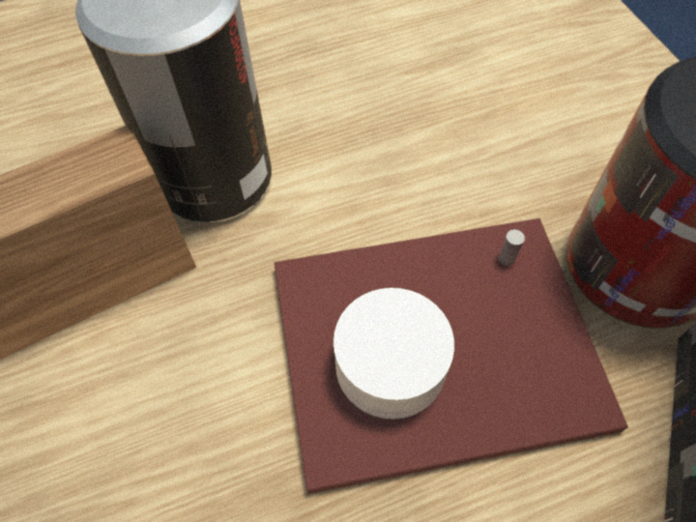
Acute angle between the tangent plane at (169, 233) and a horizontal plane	90 deg
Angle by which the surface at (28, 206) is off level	0 deg
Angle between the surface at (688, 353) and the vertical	0 deg
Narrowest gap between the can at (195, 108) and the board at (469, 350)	3.9 centimeters
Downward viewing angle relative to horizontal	59 deg
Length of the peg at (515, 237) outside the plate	2.0 centimeters
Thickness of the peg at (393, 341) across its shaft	5.1 centimeters
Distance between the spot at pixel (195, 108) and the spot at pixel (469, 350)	16.4 centimeters
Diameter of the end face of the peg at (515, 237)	0.9 centimeters
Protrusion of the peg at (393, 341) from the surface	2.7 centimeters
